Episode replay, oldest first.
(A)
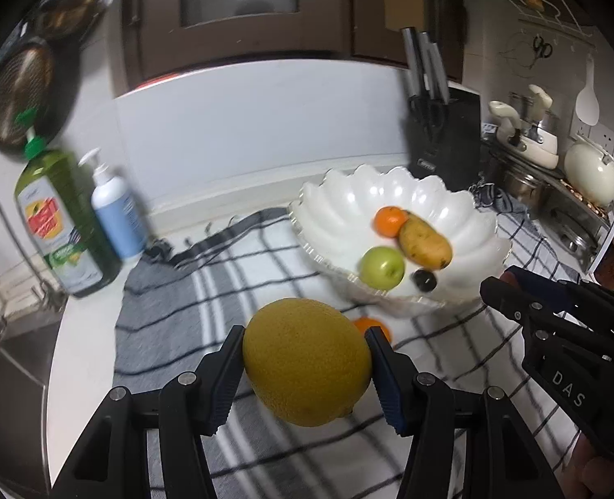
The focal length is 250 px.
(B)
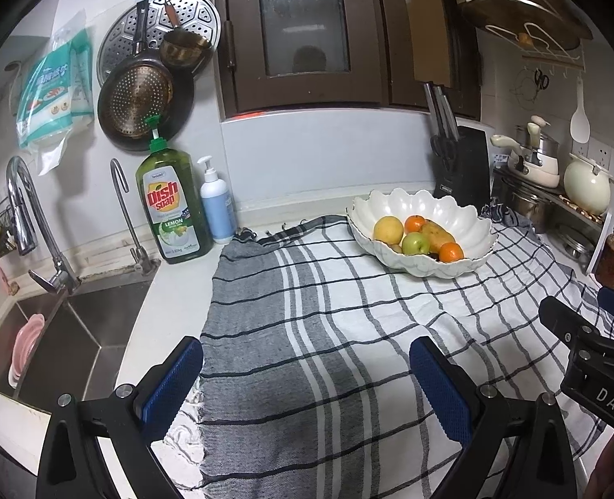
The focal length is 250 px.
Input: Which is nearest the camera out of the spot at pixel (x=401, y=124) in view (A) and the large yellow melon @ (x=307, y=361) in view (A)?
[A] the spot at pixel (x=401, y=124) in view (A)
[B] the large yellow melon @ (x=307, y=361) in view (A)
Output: [B]
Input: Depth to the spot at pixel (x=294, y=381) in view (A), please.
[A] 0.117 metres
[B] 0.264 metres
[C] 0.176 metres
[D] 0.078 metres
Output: [D]
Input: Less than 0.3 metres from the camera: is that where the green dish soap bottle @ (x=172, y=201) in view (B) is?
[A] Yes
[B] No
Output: [B]
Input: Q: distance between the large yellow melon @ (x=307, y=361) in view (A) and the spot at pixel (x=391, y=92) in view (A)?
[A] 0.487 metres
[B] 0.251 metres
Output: [A]
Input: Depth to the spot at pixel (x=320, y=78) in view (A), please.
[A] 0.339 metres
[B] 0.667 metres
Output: [A]
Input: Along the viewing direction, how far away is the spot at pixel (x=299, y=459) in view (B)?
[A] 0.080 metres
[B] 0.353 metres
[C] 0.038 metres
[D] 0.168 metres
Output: [D]
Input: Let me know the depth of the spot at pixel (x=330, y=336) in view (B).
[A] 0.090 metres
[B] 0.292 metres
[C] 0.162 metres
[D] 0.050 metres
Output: [B]
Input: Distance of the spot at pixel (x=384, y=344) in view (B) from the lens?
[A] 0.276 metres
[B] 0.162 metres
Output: [A]
